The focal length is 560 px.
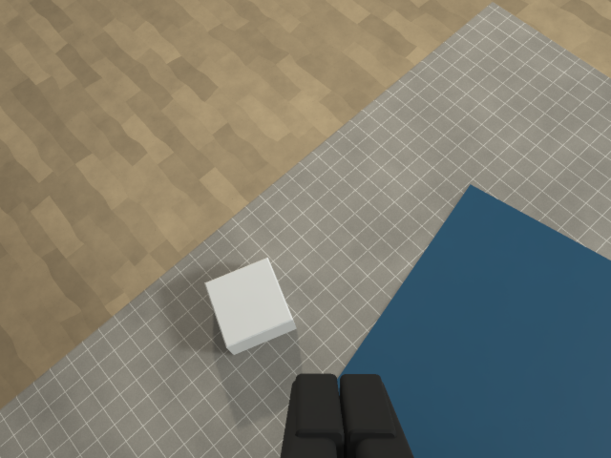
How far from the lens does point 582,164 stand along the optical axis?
0.399 meters

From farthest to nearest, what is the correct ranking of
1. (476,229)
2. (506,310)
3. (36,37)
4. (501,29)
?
(36,37) → (501,29) → (476,229) → (506,310)

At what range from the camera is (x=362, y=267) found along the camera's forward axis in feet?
1.257

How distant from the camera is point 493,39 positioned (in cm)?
45.1

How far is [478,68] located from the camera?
44.1 centimetres

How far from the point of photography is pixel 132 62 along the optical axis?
1.531 meters

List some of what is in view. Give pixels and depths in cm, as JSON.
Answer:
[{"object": "block", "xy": [249, 306], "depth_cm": 35.4}]

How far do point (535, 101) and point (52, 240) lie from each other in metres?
1.201

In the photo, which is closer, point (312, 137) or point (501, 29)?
point (501, 29)

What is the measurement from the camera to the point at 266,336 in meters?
0.358

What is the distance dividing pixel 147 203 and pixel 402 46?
30.44 inches

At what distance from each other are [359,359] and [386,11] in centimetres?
135.9

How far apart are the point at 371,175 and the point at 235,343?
0.158 m

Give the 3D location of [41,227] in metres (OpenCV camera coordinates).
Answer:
(-0.638, -0.003, 1.347)

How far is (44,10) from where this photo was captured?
5.382 feet

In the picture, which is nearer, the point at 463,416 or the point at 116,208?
the point at 463,416

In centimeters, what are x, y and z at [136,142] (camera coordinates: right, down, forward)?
(-43.0, -22.0, 142.2)

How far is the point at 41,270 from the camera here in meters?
1.301
